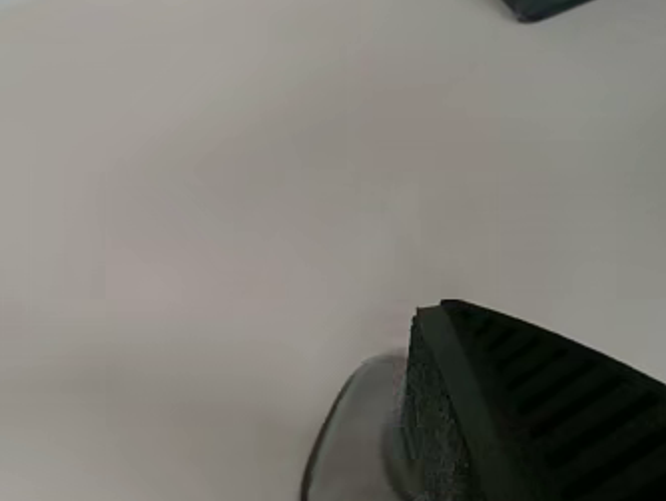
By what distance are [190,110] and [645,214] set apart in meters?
0.235

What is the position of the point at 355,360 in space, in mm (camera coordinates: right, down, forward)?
(9, 49, 354)

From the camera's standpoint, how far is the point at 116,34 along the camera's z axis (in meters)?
0.422

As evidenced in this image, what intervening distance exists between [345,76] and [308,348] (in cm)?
15.7

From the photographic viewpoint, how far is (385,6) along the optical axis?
45.1 cm

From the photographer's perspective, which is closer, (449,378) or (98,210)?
(449,378)

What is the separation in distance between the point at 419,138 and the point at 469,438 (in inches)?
13.01

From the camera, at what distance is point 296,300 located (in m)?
0.364

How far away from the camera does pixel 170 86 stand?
410mm

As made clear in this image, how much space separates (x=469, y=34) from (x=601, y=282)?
157 millimetres

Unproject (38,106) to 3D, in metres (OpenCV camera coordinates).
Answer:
(-0.156, -0.076, 0.396)

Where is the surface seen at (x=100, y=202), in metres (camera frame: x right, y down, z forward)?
(-0.115, -0.024, 0.375)

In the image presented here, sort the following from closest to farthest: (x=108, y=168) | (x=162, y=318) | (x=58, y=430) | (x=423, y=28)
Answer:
1. (x=58, y=430)
2. (x=162, y=318)
3. (x=108, y=168)
4. (x=423, y=28)

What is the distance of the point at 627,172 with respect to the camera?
1.367ft

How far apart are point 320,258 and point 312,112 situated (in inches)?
3.35

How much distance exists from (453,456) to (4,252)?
0.312 meters

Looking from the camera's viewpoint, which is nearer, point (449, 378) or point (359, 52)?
point (449, 378)

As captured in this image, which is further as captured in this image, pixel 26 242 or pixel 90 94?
pixel 90 94

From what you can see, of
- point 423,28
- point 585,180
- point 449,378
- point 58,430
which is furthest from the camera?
point 423,28

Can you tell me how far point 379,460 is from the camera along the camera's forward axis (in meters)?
0.198

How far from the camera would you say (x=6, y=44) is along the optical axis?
0.411m

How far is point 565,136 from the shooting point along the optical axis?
0.423 m

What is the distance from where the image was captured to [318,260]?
0.374 meters
